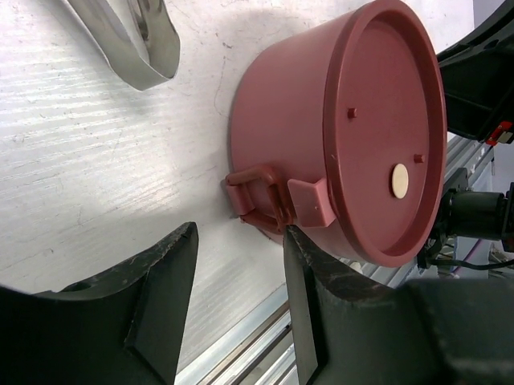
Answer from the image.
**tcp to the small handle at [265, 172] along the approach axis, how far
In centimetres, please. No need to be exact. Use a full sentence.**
The gripper's remaining advance to be level with the small handle at [265, 172] is 2 cm.

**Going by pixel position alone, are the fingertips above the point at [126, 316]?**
Yes.

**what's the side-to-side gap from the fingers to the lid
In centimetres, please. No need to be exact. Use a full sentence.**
Lining my fingers up with the lid takes a sideways move of 8 cm right.

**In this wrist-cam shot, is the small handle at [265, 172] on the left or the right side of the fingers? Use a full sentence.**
To center on the small handle at [265, 172], the arm must translate right.

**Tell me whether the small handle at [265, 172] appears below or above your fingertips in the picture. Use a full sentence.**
The small handle at [265, 172] appears above the fingertips in the picture.

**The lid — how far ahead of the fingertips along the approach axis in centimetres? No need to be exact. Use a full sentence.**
Moving straight along its axis, the tool tip reaches the level of the lid after 6 cm.

